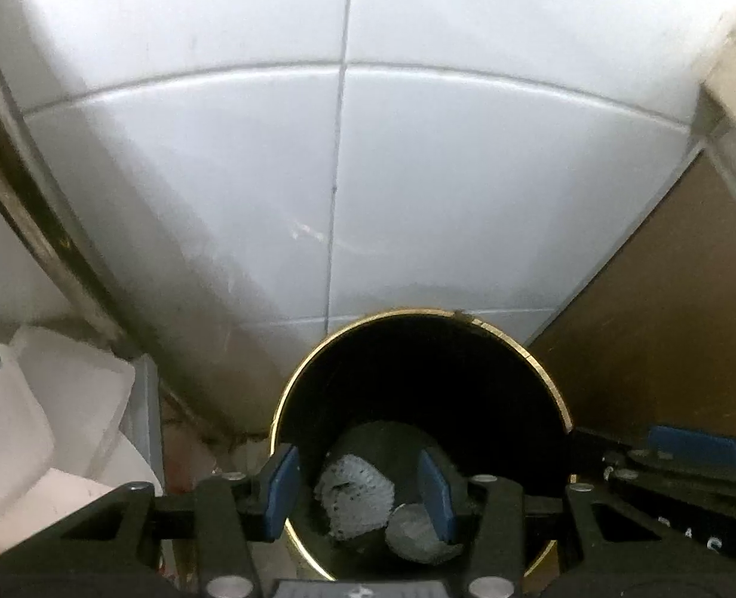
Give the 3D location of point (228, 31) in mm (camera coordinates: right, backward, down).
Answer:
(-58, -160, -117)

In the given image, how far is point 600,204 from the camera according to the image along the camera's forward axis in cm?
27.0

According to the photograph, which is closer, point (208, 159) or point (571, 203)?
point (208, 159)

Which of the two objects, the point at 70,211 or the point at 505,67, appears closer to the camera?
the point at 505,67

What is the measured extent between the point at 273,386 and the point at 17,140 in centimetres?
36.9

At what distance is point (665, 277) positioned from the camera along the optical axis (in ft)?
0.886

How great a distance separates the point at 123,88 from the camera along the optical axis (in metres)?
0.171

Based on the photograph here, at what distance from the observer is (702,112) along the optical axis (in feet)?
0.646

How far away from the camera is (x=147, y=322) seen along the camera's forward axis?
0.334 meters

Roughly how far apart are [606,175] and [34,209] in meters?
0.328

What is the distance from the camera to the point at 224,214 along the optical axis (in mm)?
255

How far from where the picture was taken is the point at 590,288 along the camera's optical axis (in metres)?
0.358

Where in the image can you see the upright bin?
(419, 392)

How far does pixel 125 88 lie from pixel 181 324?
0.706ft

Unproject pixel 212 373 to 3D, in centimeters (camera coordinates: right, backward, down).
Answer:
(-15.6, -42.6, 7.2)

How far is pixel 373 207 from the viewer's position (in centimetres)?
26.6

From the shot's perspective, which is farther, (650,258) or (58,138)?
(650,258)

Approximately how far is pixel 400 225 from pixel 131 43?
191mm
